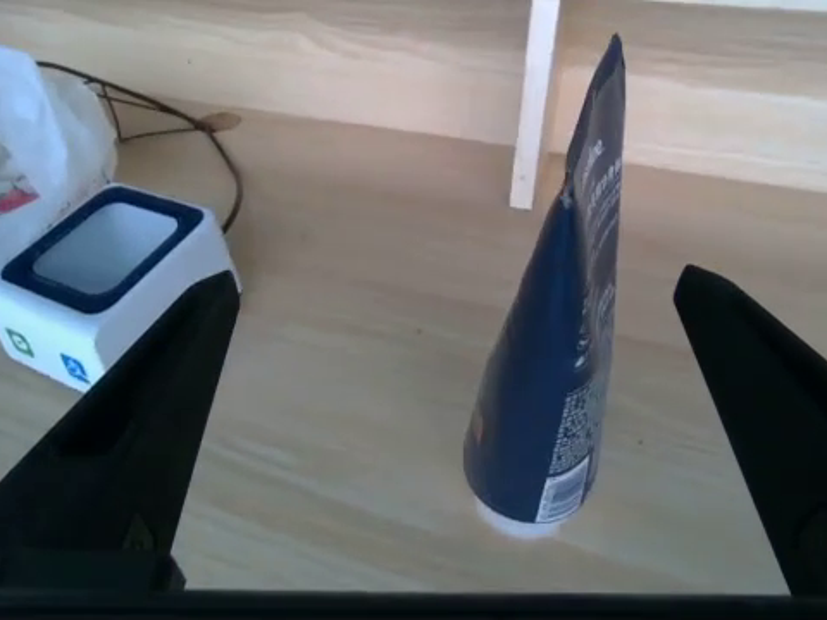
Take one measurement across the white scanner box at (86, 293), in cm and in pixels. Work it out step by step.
True size ≈ 14.5 cm
Edge pixels: (3, 347), (212, 213)
Apparent size = √((212 − 3)² + (347 − 213)²) = 248 px
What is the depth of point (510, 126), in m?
0.514
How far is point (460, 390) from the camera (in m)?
0.325
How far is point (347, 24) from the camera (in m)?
0.509
